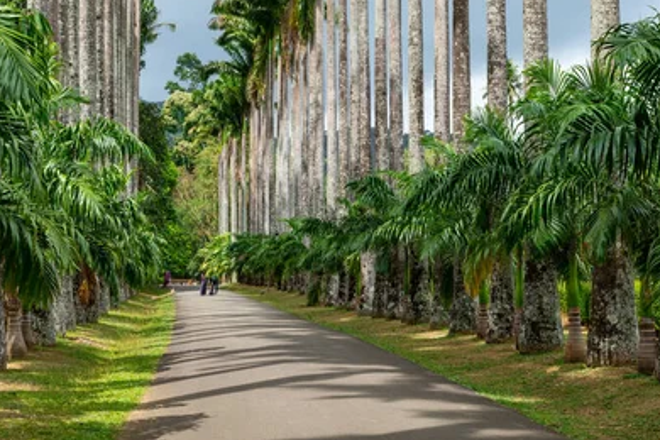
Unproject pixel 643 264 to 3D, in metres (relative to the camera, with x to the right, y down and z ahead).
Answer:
(4.18, 0.60, 14.01)

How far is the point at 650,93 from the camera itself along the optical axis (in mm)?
11889

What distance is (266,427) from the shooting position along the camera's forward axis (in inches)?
471

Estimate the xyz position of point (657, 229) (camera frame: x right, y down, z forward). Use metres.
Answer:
(4.26, 0.12, 13.66)

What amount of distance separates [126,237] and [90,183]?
329cm

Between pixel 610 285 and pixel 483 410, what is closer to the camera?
pixel 483 410

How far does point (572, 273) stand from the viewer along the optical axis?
728 inches

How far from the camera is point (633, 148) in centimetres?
1219

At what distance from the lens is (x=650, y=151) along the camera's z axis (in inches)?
479

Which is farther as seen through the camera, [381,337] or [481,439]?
[381,337]

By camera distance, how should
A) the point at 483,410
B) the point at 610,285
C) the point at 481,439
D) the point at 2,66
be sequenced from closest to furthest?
the point at 2,66 → the point at 481,439 → the point at 483,410 → the point at 610,285

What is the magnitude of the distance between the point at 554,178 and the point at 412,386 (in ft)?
12.0

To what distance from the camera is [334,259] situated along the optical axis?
1597 inches

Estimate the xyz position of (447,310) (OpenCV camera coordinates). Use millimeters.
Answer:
(3147, 2423, 28437)

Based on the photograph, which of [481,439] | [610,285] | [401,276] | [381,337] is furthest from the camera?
[401,276]

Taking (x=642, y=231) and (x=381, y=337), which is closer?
(x=642, y=231)

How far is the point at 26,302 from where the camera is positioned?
34.3 feet

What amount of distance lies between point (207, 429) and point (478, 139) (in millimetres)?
9602

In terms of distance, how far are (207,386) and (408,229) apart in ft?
37.0

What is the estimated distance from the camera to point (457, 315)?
2621cm

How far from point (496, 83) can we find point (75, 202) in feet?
33.4

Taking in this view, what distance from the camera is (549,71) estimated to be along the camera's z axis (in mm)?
17490

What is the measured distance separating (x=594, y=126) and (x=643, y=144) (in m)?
0.69
